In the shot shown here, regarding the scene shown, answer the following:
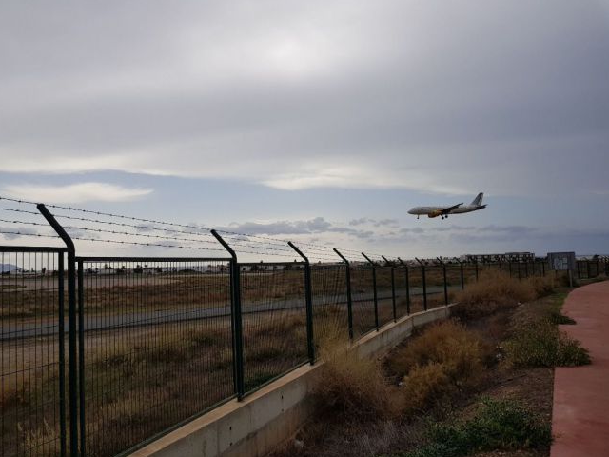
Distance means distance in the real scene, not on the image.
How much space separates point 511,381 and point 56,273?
812cm

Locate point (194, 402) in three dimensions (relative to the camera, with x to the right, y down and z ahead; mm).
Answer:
(-1309, 2070, 7052)

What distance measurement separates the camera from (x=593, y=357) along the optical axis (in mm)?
11642

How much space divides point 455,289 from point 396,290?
14.0 m

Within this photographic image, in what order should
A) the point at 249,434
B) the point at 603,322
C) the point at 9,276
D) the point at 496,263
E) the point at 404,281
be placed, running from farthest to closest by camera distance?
the point at 496,263, the point at 404,281, the point at 603,322, the point at 249,434, the point at 9,276

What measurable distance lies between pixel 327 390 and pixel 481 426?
3.55 metres

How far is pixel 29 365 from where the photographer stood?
15.1 feet

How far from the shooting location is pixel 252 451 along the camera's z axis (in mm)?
7846

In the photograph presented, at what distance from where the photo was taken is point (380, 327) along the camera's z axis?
16.4 metres

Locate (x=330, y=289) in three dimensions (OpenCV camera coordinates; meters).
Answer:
(0.56, 1.31, 12.57)

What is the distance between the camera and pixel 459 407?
9.65m

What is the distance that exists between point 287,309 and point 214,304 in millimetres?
2996

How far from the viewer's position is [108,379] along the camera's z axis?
5.77 meters

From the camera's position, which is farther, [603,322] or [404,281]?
[404,281]

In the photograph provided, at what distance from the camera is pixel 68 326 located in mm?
5059

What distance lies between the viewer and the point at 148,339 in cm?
612

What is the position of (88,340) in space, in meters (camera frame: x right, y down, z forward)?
(-1.98, 1.02, 5.41)

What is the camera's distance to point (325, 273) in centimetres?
1219

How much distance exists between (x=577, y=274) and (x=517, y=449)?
4481cm

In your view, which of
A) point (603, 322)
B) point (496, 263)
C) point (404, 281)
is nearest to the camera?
point (603, 322)

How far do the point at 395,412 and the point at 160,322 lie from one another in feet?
17.5

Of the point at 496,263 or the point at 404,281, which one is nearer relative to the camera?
the point at 404,281

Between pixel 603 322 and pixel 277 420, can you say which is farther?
pixel 603 322
